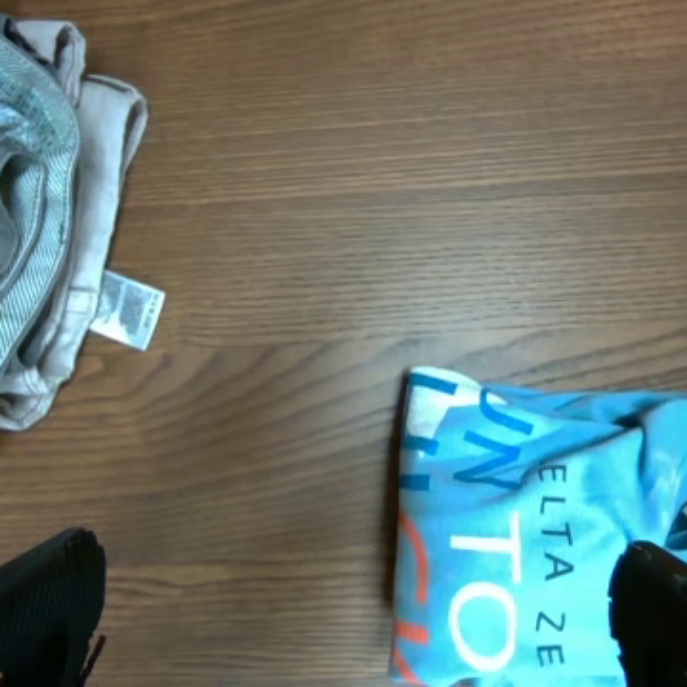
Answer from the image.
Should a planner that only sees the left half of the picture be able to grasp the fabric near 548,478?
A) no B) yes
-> A)
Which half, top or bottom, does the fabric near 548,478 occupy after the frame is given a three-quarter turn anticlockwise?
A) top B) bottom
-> B)
